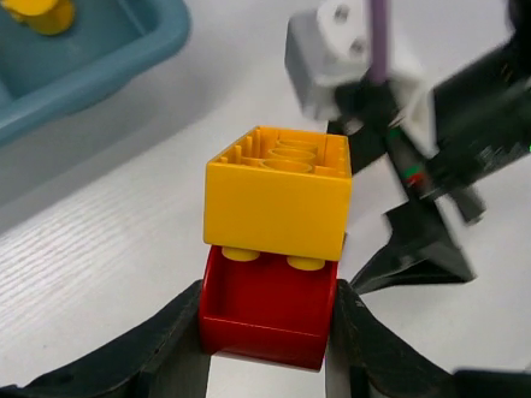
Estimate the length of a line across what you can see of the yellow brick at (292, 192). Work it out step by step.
Physical size ~ 3.1 cm
Endpoints: (206, 182), (349, 199)
Size in the image = sqrt((349 - 206)**2 + (199 - 182)**2) = 144 px
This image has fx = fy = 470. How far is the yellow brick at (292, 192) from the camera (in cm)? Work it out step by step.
Distance = focal length * physical size / size in the image = 470 * 3.1 / 144 = 10.1 cm
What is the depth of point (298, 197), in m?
0.101
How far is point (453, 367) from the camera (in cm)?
41.2
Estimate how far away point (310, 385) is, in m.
0.383
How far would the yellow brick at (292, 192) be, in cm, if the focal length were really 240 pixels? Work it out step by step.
Distance = focal length * physical size / size in the image = 240 * 3.1 / 144 = 5.2 cm
